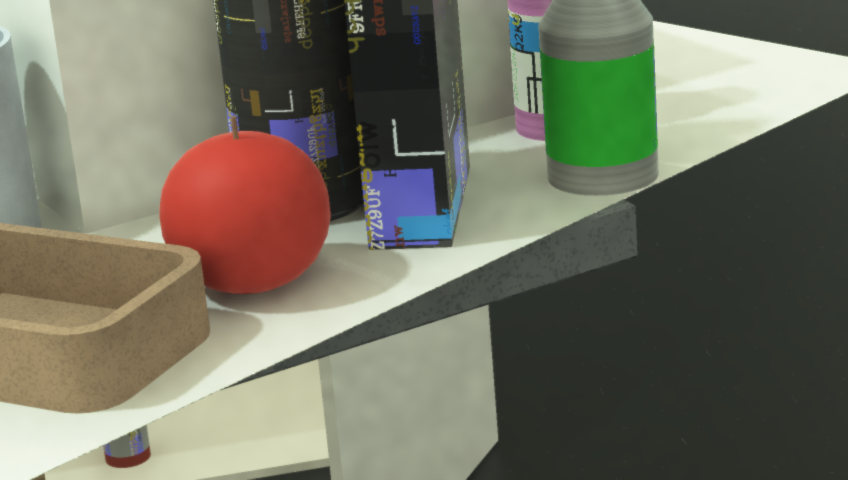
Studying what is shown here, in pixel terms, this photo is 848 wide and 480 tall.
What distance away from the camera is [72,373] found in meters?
0.80

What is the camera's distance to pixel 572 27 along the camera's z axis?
0.95m

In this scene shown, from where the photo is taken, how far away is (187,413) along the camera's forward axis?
8.536 ft

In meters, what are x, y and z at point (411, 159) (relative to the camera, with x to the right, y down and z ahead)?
(-0.006, -0.037, 0.918)

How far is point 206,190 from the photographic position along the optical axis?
0.86 m

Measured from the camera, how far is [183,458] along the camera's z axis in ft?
8.16

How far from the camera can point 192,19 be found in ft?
3.23

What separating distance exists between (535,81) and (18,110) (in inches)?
10.51

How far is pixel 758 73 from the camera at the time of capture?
1134 mm

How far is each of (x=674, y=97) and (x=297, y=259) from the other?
1.024 feet

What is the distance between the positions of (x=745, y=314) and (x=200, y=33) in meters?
1.88

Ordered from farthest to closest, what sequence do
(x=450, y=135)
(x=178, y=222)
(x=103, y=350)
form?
(x=450, y=135) → (x=178, y=222) → (x=103, y=350)

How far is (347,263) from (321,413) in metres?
1.66

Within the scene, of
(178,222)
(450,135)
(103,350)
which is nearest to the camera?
(103,350)

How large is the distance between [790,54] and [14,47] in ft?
1.46

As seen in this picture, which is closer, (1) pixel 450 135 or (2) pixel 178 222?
(2) pixel 178 222

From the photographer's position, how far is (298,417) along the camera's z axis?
8.419 ft

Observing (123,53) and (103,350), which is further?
(123,53)

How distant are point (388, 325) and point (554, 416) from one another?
1.64 m

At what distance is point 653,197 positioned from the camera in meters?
3.21

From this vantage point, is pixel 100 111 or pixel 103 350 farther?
pixel 100 111

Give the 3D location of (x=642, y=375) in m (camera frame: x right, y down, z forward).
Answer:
(0.285, 0.177, 2.624)

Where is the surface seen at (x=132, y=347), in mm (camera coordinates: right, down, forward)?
(-117, 43, 810)
